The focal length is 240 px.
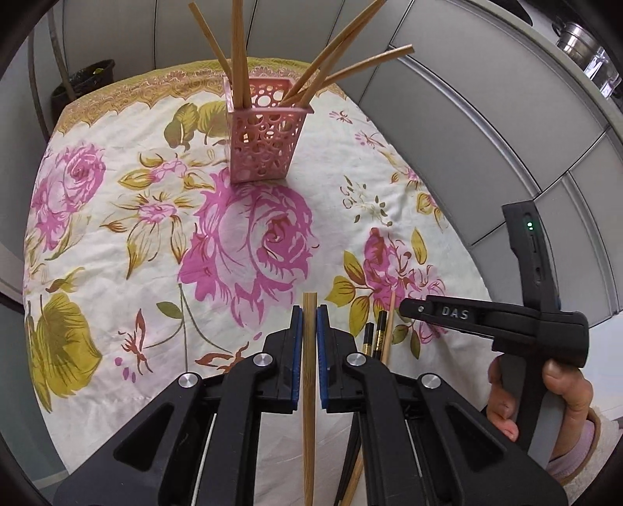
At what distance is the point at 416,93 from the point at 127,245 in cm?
89.5

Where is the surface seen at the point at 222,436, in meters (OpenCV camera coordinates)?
(-0.022, 0.045, 0.044)

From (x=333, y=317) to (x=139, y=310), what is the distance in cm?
17.9

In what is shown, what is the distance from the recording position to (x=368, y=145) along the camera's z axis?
1.183ft

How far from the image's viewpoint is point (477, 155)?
1.806 feet

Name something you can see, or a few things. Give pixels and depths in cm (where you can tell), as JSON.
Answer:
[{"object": "pink perforated plastic holder", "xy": [265, 134], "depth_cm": 20.3}, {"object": "pale bamboo chopstick", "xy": [310, 374]}]

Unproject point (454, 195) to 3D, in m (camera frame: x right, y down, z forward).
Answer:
(0.474, -0.194, 0.678)

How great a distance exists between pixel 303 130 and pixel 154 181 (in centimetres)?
22.6

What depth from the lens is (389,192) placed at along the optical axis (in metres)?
0.315

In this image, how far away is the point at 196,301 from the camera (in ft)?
0.621

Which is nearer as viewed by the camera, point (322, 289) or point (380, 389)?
point (380, 389)

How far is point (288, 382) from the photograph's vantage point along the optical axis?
2.93 inches

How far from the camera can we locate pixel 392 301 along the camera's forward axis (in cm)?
24.1

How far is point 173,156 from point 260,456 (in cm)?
33.5

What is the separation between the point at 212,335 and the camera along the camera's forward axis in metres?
0.181

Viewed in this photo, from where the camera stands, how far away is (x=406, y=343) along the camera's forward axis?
22.4cm

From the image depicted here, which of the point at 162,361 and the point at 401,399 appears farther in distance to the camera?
the point at 162,361

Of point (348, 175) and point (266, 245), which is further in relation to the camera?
point (348, 175)
